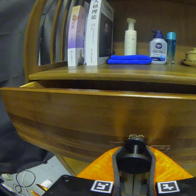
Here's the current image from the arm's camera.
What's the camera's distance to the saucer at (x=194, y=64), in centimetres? The depth is 31.4 cm.
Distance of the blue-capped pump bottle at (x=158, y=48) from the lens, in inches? About 13.6 in.
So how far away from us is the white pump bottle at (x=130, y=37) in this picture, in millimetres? Somewhere near 386 mm.
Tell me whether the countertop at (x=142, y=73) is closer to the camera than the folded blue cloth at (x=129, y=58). Yep
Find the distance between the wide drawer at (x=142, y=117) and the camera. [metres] 0.111 m from the camera.
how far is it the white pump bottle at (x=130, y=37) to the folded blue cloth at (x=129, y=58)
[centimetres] Best guess: 11.4 cm.
